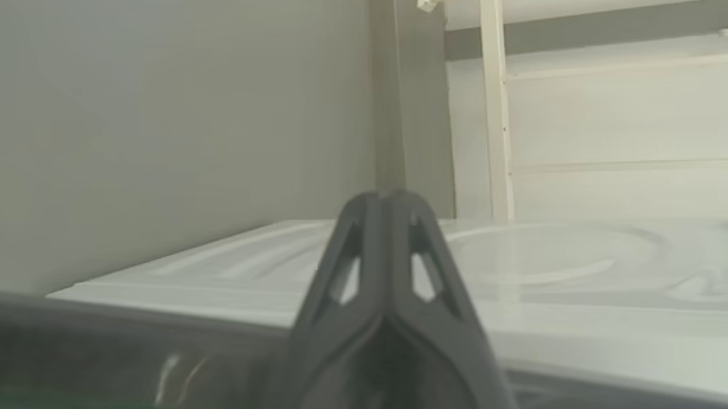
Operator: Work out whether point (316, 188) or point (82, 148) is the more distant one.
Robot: point (316, 188)
